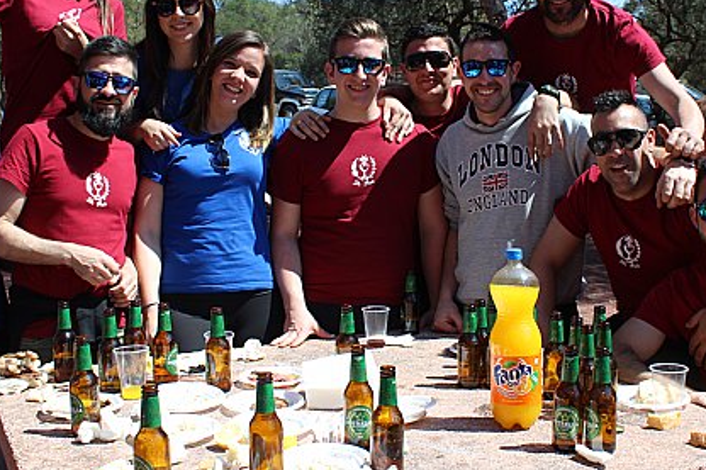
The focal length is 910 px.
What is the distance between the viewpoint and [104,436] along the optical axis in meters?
2.99

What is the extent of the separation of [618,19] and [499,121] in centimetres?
94

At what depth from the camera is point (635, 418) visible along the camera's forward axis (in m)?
3.13

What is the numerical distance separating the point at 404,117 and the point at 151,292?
1525 mm

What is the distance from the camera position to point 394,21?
18.8 meters

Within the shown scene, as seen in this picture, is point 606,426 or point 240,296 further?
point 240,296

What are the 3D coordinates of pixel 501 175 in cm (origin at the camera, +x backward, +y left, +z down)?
(-443, -73, -29)

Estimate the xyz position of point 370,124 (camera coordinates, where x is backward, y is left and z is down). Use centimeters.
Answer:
(-462, -9, -56)

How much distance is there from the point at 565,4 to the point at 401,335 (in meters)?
1.93

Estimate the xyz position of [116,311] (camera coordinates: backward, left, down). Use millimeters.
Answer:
(-3680, 939, 302)

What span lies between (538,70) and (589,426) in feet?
8.46

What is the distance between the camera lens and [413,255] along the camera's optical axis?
4685 mm

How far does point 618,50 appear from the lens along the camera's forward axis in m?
4.77

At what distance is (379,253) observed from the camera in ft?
14.8

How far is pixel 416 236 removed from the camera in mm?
4758

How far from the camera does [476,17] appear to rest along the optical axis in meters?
18.9

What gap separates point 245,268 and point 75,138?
3.18 ft

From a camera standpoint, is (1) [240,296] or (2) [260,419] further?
(1) [240,296]

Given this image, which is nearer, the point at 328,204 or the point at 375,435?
the point at 375,435

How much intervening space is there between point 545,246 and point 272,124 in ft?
4.89

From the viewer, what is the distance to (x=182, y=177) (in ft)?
14.1
